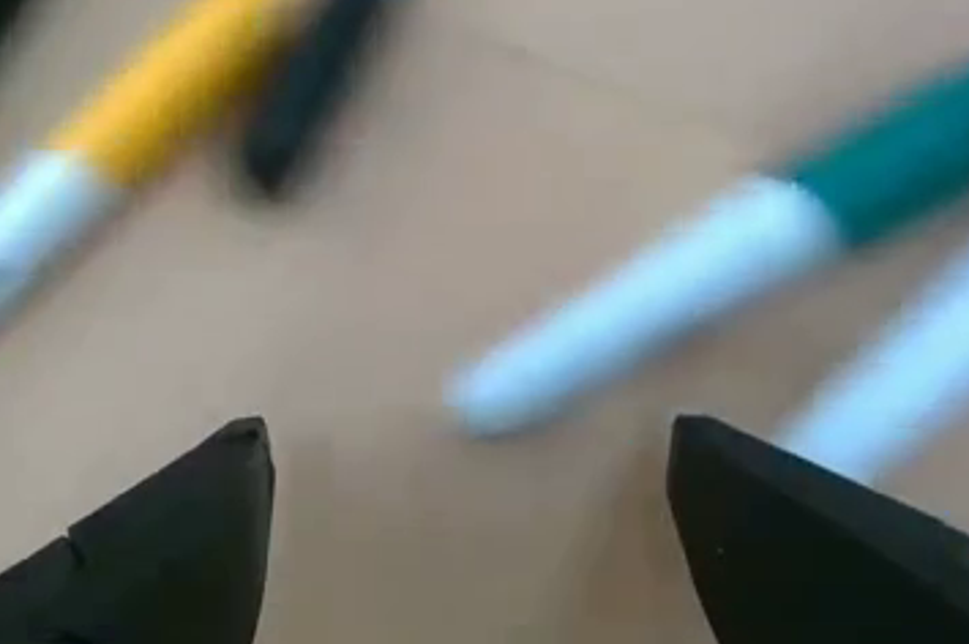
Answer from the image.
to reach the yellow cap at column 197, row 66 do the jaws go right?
no
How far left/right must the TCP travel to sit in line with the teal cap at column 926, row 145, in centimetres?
right 6.1 centimetres
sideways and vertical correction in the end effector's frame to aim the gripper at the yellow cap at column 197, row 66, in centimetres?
left 3.8 centimetres, up 4.2 centimetres
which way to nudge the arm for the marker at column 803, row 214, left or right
right
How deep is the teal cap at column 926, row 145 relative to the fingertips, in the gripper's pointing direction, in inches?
0.7 inches
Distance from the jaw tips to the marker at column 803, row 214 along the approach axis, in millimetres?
17 millimetres
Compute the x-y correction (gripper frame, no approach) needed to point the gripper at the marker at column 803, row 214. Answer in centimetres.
right 4.5 centimetres, up 2.6 centimetres
